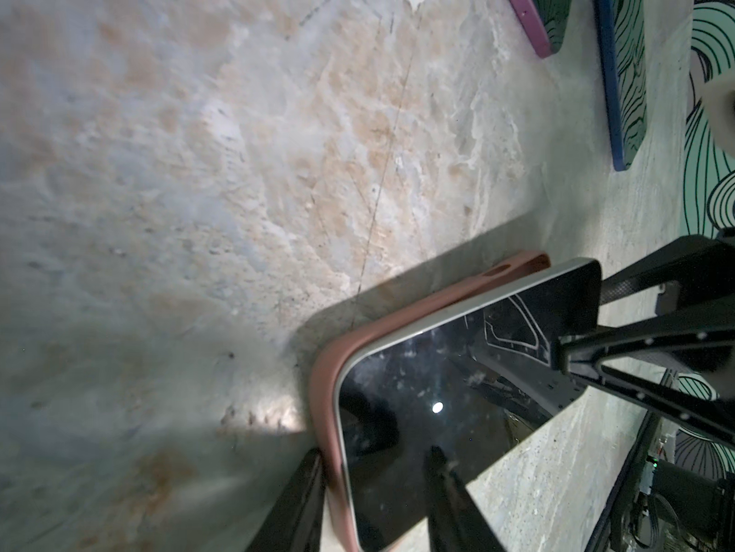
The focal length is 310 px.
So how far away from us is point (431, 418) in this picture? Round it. Maybe 10 cm.
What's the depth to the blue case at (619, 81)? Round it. I'd say 22 cm.
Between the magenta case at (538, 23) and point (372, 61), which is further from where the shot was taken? The farther one is the magenta case at (538, 23).
